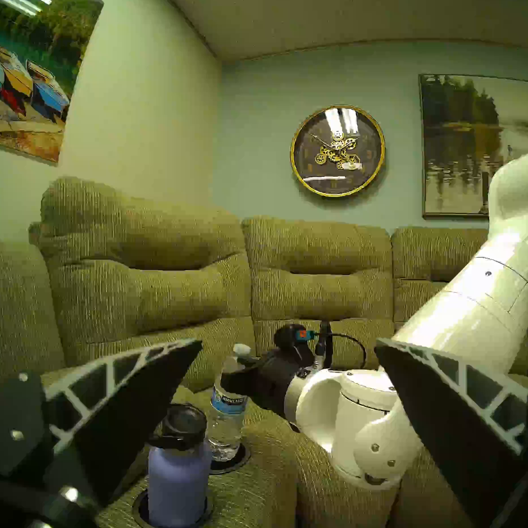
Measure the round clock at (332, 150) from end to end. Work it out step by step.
Actual size ≈ 58.9 cm
Edges: (291, 150), (385, 150)
Apparent size = 385 − 291 = 94 px
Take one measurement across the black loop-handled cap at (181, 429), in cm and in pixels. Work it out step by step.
Actual size ≈ 4.8 cm
Edges: (170, 448), (196, 407)
Apparent size = √((196 − 170)² + (448 − 407)²) = 49 px
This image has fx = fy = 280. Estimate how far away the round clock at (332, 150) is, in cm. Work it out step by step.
Distance from the camera = focal length × actual size / apparent size = 280 × 58.9 / 94 = 175.4 cm
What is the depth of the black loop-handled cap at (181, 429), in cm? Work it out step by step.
Distance from the camera = focal length × actual size / apparent size = 280 × 4.8 / 49 = 27.4 cm
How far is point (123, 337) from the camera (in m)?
0.721
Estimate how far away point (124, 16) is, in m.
1.064
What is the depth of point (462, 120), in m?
1.474
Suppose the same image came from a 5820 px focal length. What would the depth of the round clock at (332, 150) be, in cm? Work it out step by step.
Distance from the camera = focal length × actual size / apparent size = 5820 × 58.9 / 94 = 3646.8 cm
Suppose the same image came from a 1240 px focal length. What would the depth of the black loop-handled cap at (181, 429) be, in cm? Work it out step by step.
Distance from the camera = focal length × actual size / apparent size = 1240 × 4.8 / 49 = 121.5 cm
